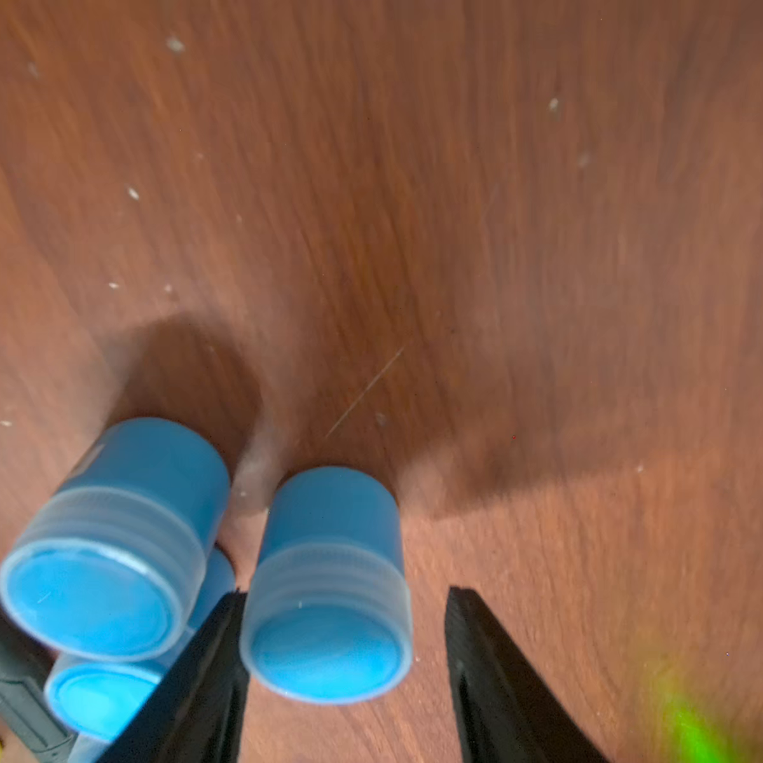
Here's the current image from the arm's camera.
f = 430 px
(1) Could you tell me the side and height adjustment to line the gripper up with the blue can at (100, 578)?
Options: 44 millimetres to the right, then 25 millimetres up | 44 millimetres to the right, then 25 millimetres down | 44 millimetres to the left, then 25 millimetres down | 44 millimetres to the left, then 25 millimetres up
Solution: 44 millimetres to the left, then 25 millimetres up
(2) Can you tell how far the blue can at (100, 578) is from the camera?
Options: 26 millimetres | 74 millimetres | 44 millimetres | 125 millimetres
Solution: 74 millimetres
